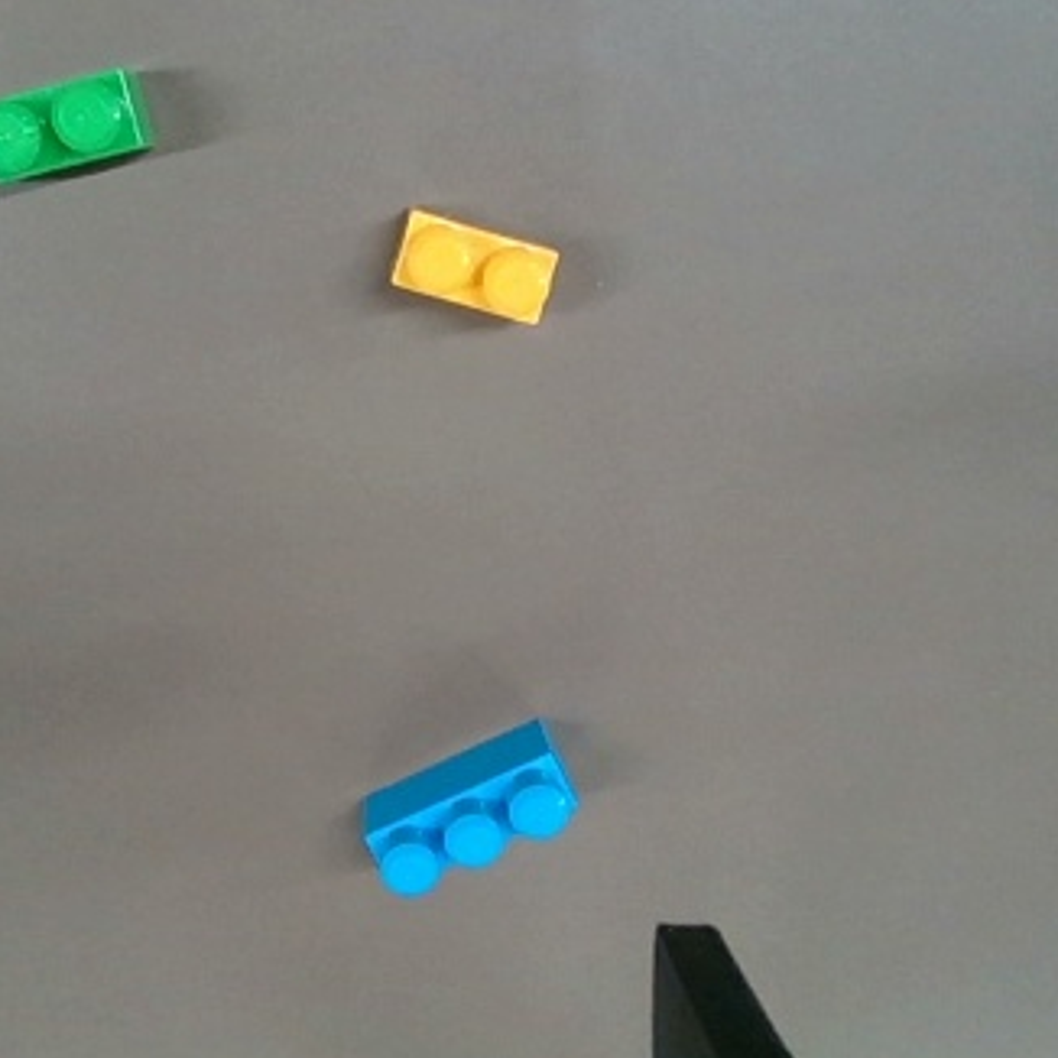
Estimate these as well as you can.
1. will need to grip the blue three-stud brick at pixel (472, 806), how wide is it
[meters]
0.052
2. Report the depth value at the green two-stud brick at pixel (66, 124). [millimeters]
473
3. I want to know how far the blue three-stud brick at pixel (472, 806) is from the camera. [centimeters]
56.3
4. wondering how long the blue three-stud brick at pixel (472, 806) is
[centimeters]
9.5
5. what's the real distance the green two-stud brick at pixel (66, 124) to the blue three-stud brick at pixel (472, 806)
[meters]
0.335
